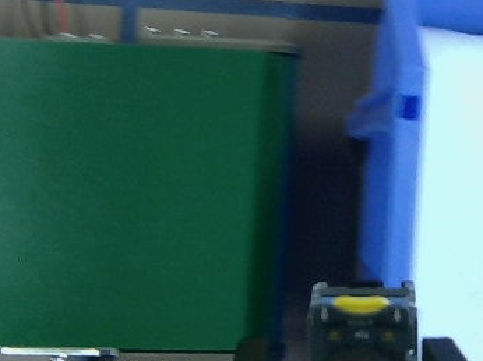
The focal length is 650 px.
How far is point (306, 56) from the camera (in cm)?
39.0
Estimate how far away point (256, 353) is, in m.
0.147
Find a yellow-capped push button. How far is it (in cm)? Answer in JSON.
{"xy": [346, 303], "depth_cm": 16.8}
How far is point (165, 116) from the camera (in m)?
0.314
